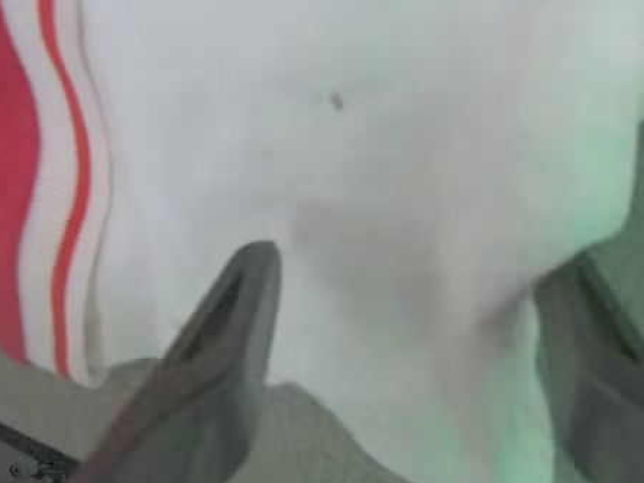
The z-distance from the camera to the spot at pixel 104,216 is 0.15 meters.
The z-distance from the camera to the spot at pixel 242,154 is 0.14 meters.
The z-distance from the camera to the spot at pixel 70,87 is 0.15 meters.
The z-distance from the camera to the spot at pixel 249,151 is 0.14 meters.
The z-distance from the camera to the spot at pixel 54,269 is 0.16 meters.
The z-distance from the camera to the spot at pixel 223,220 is 0.14 meters.
